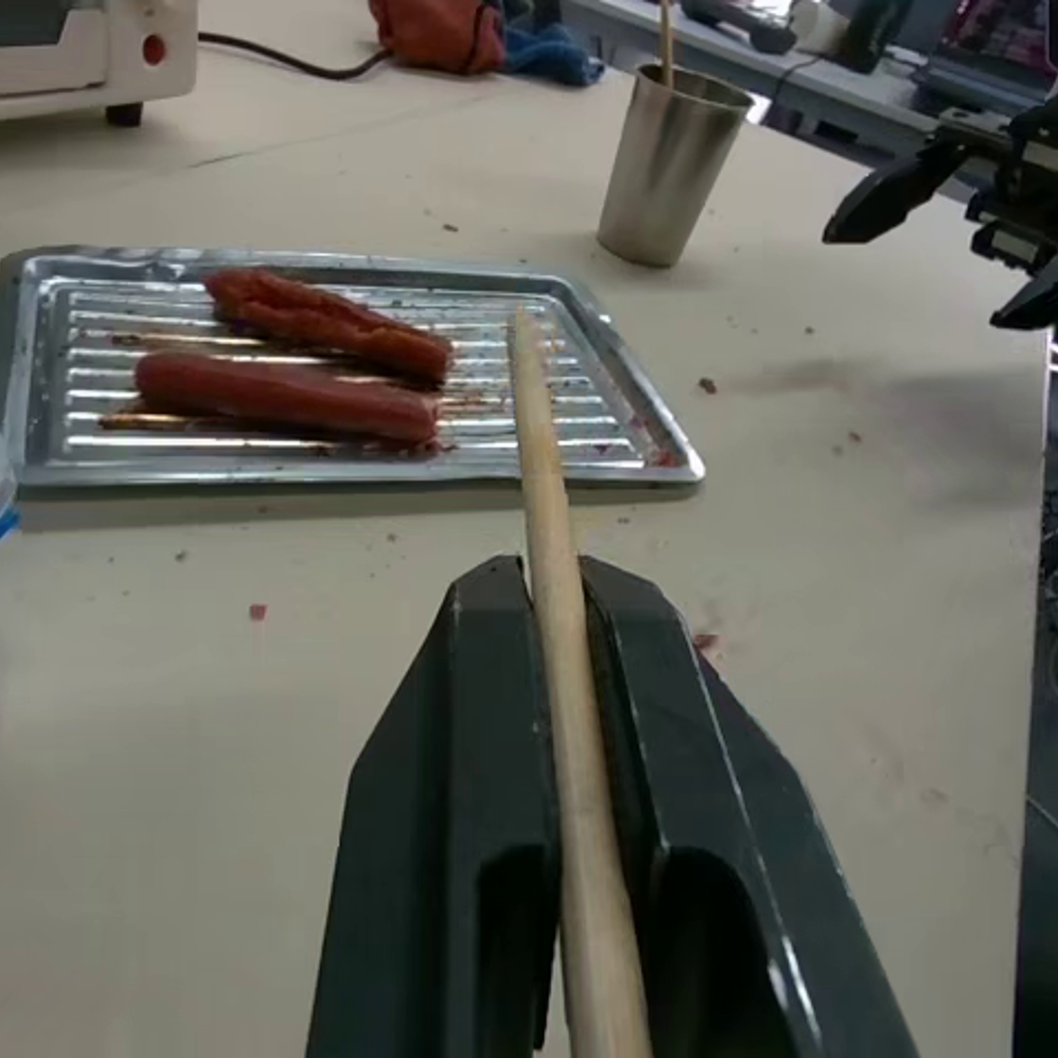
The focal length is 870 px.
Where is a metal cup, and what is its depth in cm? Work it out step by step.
Position in the image: (679, 133)
Opposite edges: (621, 257), (699, 75)
Span in pixels = sqrt((699 - 621)^2 + (257 - 75)^2) = 198 px
Real span ≈ 10.2 cm
Distance from the camera = focal length * real span / span in pixels = 870 * 10.2 / 198 = 44.8 cm
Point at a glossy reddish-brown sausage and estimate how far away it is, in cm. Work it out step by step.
Position in the image: (179, 380)
Opposite edges: (135, 372), (435, 417)
Span in pixels = sqrt((435 - 135)^2 + (417 - 372)^2) = 303 px
Real span ≈ 9.4 cm
Distance from the camera = focal length * real span / span in pixels = 870 * 9.4 / 303 = 27.0 cm
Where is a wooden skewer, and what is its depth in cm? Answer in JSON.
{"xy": [605, 1001], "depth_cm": 5.8}
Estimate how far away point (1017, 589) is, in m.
0.311
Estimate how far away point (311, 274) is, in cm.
35.3
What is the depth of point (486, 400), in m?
0.321
